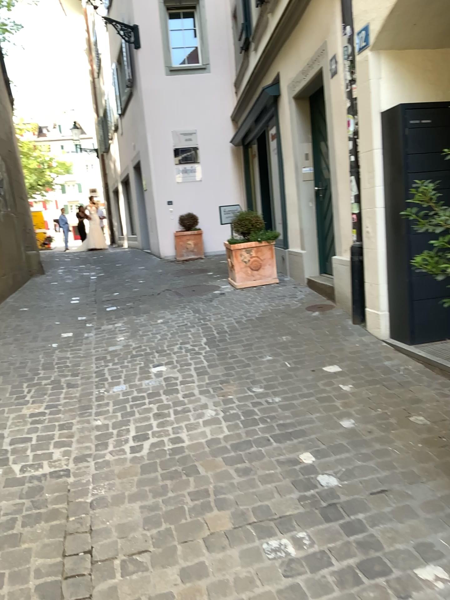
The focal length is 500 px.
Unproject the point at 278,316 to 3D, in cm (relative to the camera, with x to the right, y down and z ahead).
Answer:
(50, 17, 475)

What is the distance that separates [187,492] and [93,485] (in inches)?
18.3

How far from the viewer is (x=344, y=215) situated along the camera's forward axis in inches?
171

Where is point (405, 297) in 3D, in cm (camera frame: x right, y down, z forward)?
(135, 0, 376)

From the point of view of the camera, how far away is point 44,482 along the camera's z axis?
2398 millimetres

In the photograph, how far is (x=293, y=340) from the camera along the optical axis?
4.11m

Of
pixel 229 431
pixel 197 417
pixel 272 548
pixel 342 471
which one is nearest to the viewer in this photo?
pixel 272 548

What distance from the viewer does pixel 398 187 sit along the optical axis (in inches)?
142

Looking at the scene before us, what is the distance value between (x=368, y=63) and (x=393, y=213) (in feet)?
3.70

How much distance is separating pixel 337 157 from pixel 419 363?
188cm

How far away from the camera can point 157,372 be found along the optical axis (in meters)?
3.72

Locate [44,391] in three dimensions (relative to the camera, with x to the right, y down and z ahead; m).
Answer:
(-1.27, 0.65, 3.49)

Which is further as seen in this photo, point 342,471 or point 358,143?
point 358,143

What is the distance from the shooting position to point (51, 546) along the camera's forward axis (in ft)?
6.51

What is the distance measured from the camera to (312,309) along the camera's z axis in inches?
190

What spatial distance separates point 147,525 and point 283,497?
22.8 inches

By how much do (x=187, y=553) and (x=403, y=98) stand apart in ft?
10.9

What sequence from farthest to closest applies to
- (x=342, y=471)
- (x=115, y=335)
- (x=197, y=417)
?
(x=115, y=335)
(x=197, y=417)
(x=342, y=471)

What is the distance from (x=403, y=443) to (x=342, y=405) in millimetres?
501

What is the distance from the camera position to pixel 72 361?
4.11 meters

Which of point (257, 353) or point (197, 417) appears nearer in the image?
point (197, 417)

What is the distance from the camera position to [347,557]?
1.78 m
